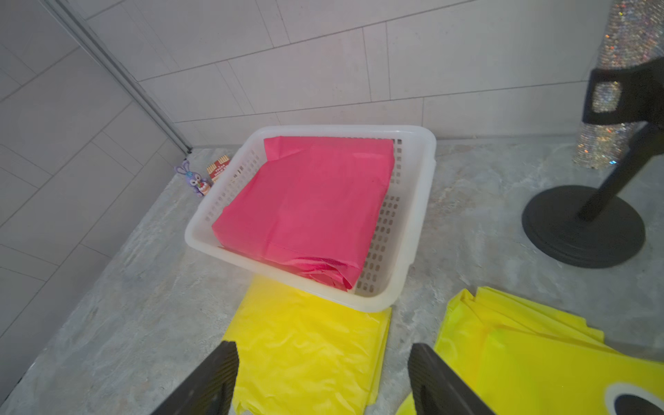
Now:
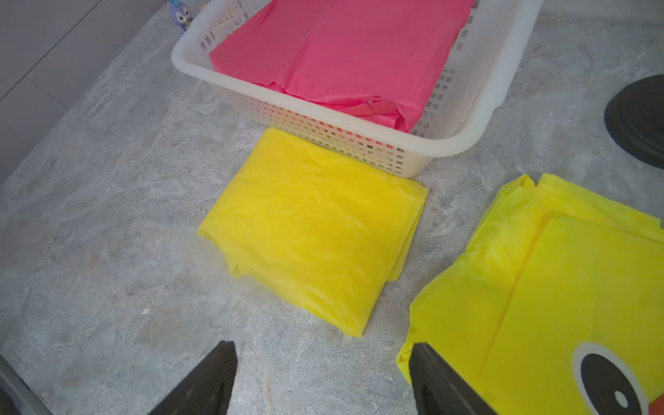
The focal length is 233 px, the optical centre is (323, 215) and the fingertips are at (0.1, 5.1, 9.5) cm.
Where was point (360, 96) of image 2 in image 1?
[315, 259]
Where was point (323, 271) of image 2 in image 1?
[310, 401]
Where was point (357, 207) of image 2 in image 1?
[334, 333]
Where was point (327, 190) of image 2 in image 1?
[309, 319]
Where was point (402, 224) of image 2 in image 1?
[372, 346]
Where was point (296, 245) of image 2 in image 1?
[287, 376]
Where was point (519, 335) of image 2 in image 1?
out of view
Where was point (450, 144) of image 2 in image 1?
[378, 301]
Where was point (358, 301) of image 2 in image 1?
out of view
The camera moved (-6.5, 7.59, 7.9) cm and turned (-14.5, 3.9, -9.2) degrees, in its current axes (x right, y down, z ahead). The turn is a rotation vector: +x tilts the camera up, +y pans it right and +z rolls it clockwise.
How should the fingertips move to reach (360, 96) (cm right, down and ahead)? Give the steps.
Same point in image 1: (315, 259)
Lens distortion: small, but non-square pixels can throw off triangulation
Estimated depth ≈ 21.2 cm
Right of the camera ≈ 3.3 cm
Down from the camera ≈ -10.2 cm
Offset = (right, down, depth) - fingertips = (3.3, -10.2, 21.2) - (0.1, 5.1, 9.5) = (3.2, -15.3, 11.7) cm
Between the fingers? no
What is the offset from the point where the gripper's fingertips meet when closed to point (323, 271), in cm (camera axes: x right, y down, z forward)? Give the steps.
Same point in image 1: (310, 401)
Lens distortion: small
Without the rotation = (310, 401) rotated by (14.5, -3.9, 9.2) degrees = (276, 316)
Shift in x = 276 - 323 = -47 px
Pixels from centre = 276 - 323 = -47 px
Depth = (focal length * move right - pixels from centre * move ahead) / shift = (233 * (-6.5) - (-47) * 7.9) / (-47) = (-1514.5 - (-371.3)) / (-47) = -1143.2 / (-47) = 24.3 cm
Right of the camera ≈ -0.1 cm
Down from the camera ≈ 5.4 cm
Offset = (right, down, depth) - fingertips = (-0.1, 5.4, 24.3) - (0.1, 5.1, 9.5) = (-0.2, 0.3, 14.8) cm
Between the fingers? no
